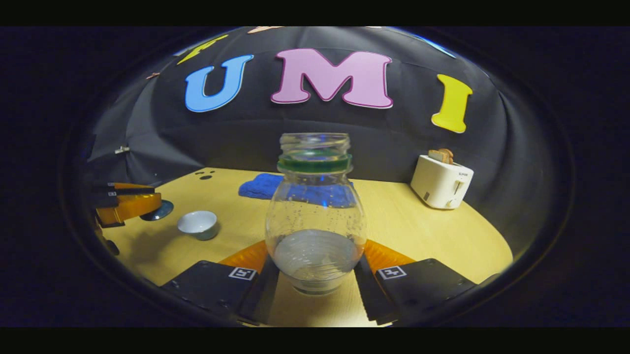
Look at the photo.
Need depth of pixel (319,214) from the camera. 79 millimetres
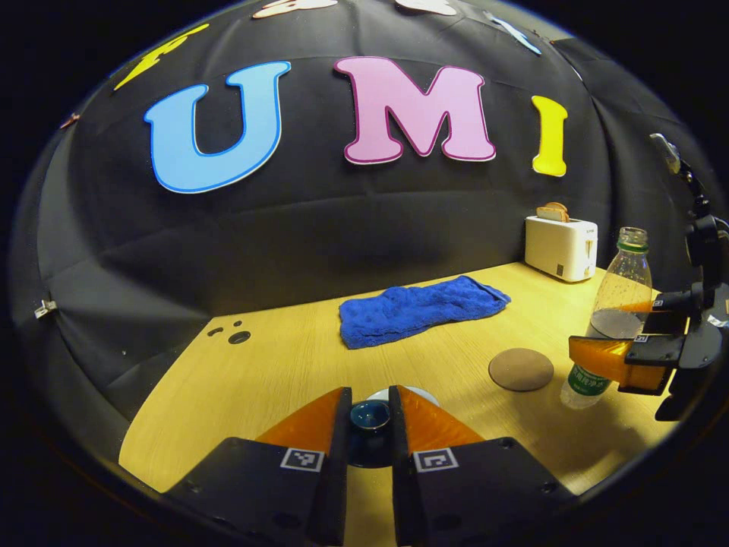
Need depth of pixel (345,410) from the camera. 111 millimetres
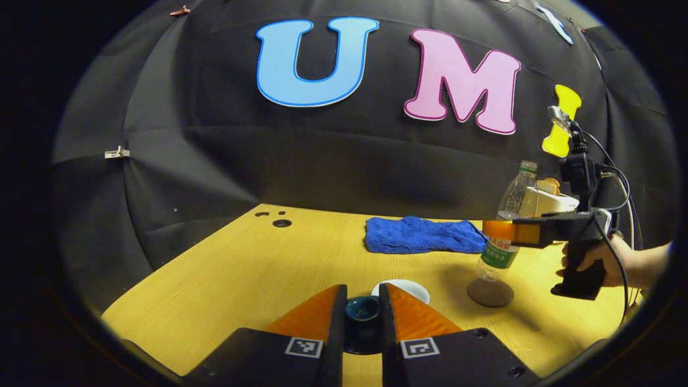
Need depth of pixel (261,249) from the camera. 442 millimetres
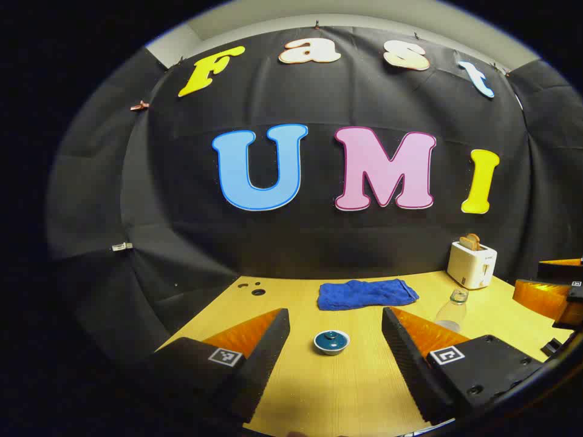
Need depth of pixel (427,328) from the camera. 84 millimetres
